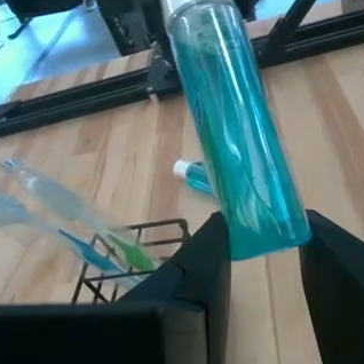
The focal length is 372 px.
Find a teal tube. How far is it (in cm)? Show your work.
Pixel: (233, 140)
Edge pixels: (191, 111), (264, 89)
Span in pixels = √((264 - 191)² + (111 - 89)²) = 76 px
Real span ≈ 1.9 cm
Depth = focal length · real span / span in pixels = 372 · 1.9 / 76 = 9.3 cm
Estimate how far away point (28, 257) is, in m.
0.414
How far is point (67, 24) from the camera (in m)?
3.555
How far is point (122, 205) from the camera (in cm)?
43.5
